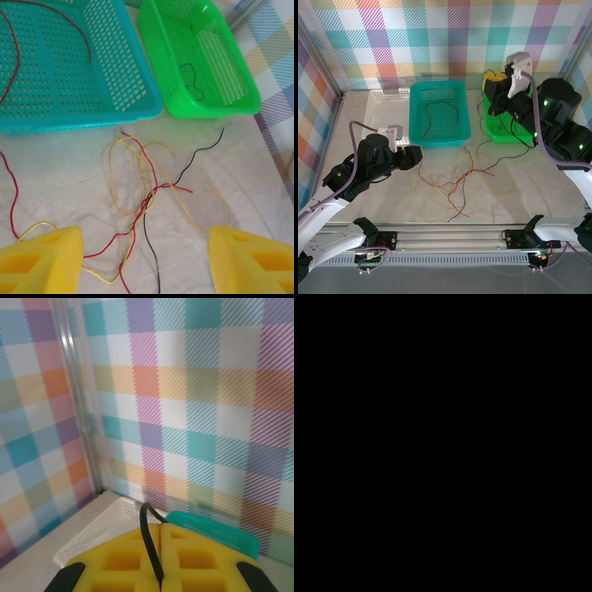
How far is the point at x=287, y=400 from where the picture was taken, in centimeters? Return JSON.
Answer:
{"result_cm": 50.3}
How far is the point at x=146, y=393 from where the picture was taken, in centimeters? Return JSON.
Answer:
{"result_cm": 72.0}
How far is the point at x=270, y=533 from where the picture was taken, in centimeters? Return JSON.
Answer:
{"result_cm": 65.7}
